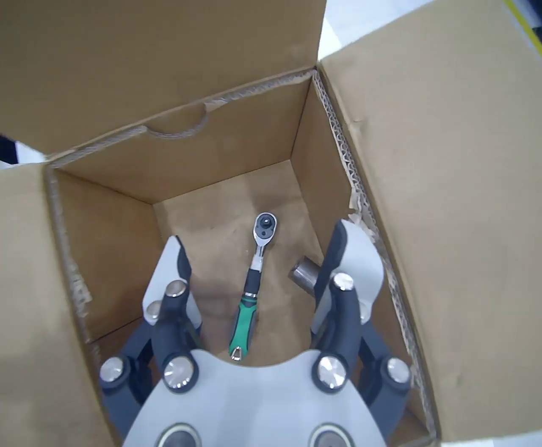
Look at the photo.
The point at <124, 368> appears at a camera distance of 7.3 centimetres.
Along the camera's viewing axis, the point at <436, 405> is 13.4 centimetres out.
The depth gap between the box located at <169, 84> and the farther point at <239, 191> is 17.6 centimetres.
